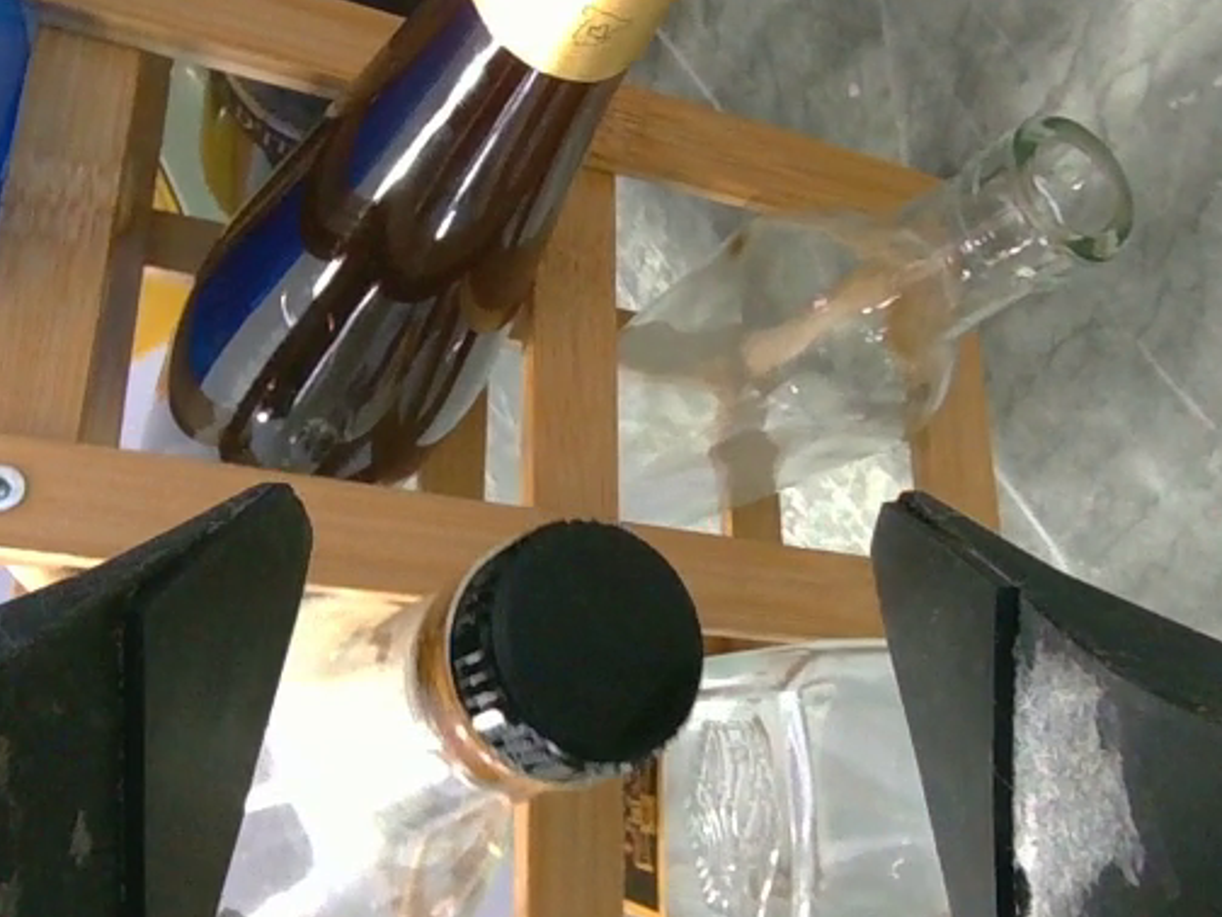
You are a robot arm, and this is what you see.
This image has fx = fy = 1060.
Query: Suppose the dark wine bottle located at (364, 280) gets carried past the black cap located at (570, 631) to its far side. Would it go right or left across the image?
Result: right
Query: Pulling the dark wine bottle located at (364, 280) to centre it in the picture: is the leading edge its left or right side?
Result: right
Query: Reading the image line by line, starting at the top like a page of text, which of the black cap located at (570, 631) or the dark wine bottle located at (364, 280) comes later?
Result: the black cap
